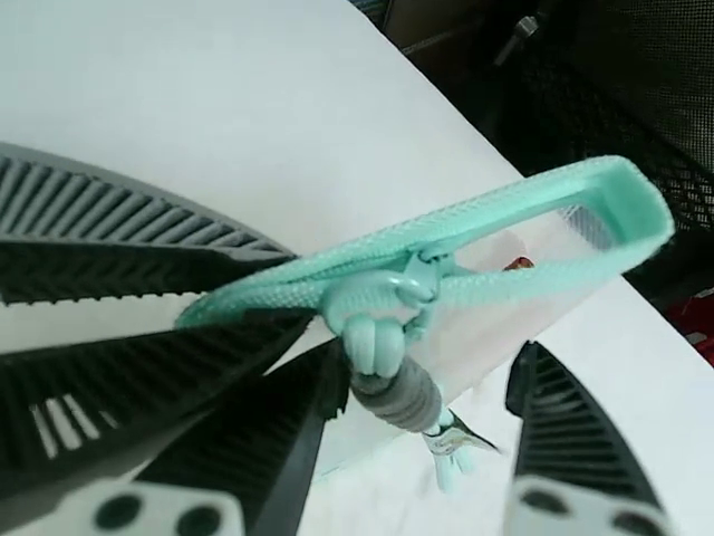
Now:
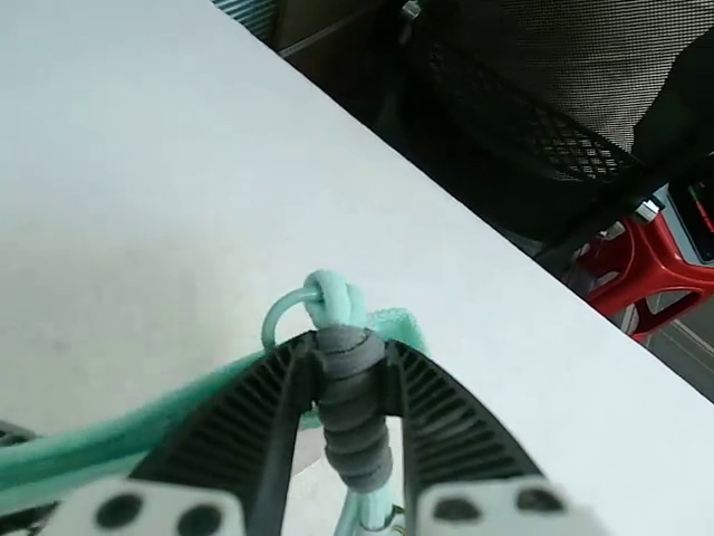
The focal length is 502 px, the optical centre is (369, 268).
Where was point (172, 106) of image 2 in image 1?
[342, 88]
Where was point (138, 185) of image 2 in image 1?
[298, 162]
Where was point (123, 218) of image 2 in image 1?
[278, 192]
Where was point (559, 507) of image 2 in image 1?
on the gripper
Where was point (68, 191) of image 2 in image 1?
[232, 154]
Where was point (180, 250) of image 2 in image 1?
[326, 237]
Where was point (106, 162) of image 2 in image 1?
[271, 132]
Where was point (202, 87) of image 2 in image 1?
[373, 74]
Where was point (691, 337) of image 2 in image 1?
out of view
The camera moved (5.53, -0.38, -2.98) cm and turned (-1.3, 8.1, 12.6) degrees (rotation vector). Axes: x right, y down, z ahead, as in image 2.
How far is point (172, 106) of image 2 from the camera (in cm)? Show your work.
Same point in image 1: (342, 88)
Lens distortion: small
Corrected for the turn = (342, 88) rotated by (1.3, -8.1, -12.6) degrees = (228, 89)
Disparity in x = 228 - 172 = 56 px
Pixels from centre = 228 - 369 = -141 px
Depth = (focal length * move right - pixels from centre * move ahead) / disparity = (502 * 5.53 - (-141) * (-2.98)) / 56 = (2776.06 - 420.18) / 56 = 2355.88 / 56 = 42.1 cm
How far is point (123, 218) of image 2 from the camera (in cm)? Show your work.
Same point in image 1: (278, 192)
Lens distortion: small
Corrected for the turn = (278, 192) rotated by (1.3, -8.1, -12.6) degrees = (186, 208)
Disparity in x = 186 - 123 = 63 px
Pixels from centre = 186 - 369 = -183 px
Depth = (focal length * move right - pixels from centre * move ahead) / disparity = (502 * 5.53 - (-183) * (-2.98)) / 63 = (2776.06 - 545.34) / 63 = 2230.72 / 63 = 35.4 cm
